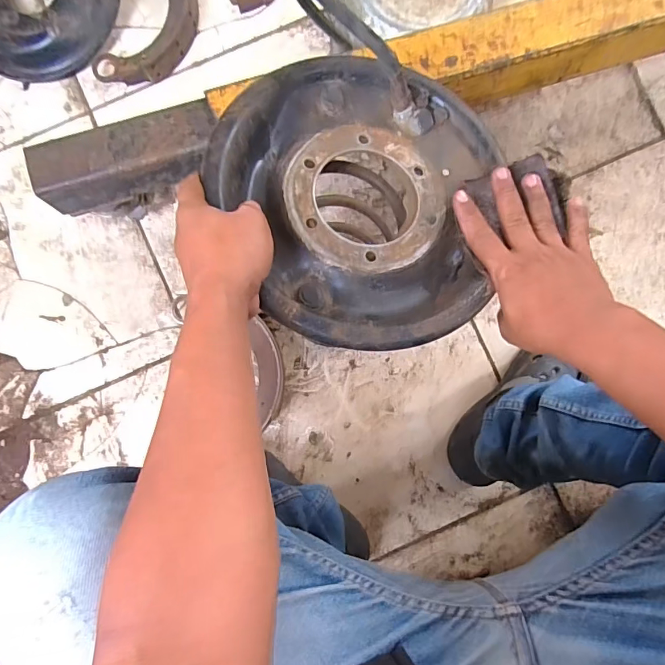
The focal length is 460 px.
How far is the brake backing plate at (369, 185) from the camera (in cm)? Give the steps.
Opposite edges: (201, 160), (501, 160)
Real size ≈ 25.5 cm
Apparent size = 501 - 201 = 300 px
Distance = focal length · real size / apparent size = 460 · 25.5 / 300 = 39.1 cm
